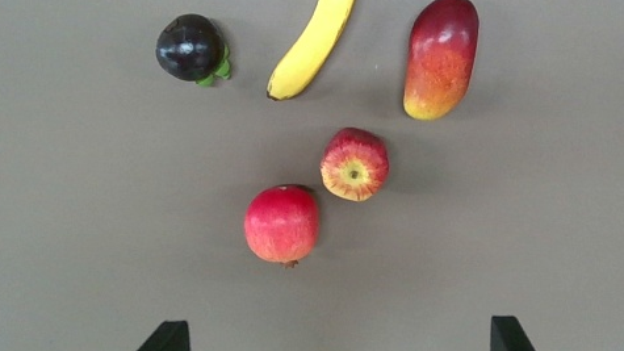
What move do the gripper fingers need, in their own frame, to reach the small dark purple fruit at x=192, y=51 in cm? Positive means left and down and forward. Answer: [15.7, -11.3, 30.9]
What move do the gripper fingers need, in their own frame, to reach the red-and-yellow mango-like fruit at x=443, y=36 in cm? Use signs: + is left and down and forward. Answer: [-7.0, -12.6, 30.1]
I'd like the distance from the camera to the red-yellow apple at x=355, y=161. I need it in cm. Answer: 48.2
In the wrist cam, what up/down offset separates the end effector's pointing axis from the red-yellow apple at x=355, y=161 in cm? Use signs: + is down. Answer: -1.2
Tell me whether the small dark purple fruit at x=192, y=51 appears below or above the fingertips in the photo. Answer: above
